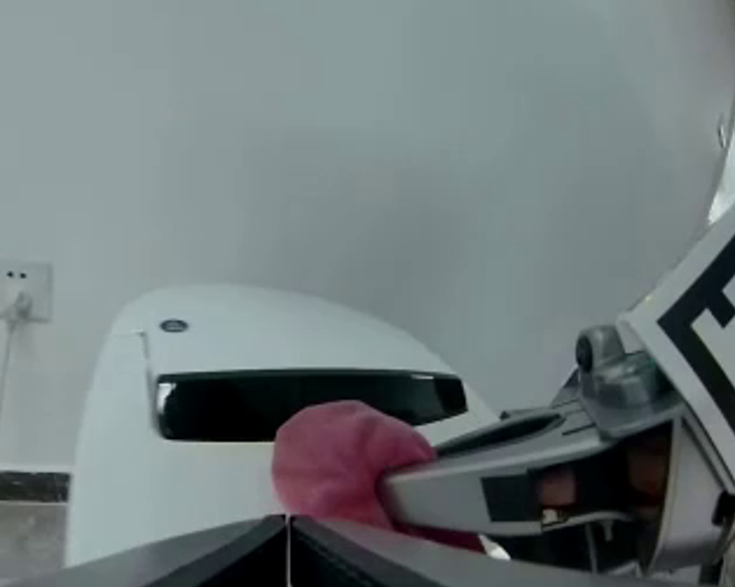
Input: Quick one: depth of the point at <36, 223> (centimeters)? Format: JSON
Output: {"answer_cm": 31.2}
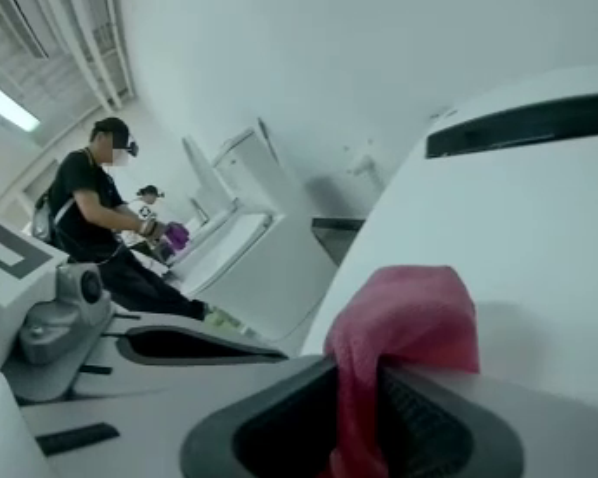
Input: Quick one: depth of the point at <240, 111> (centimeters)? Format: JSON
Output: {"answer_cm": 140.7}
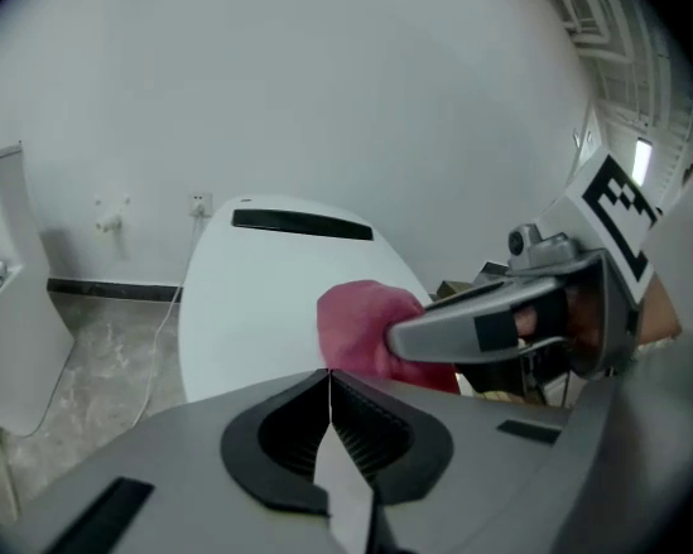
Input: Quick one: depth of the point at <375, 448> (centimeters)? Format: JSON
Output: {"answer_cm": 6.6}
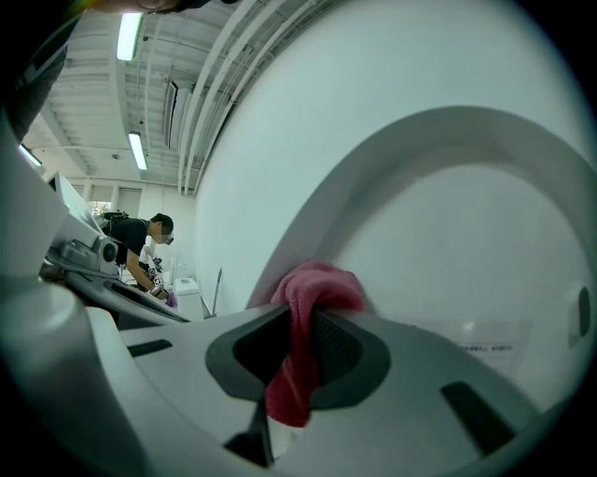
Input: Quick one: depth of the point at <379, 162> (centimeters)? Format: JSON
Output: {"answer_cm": 12.0}
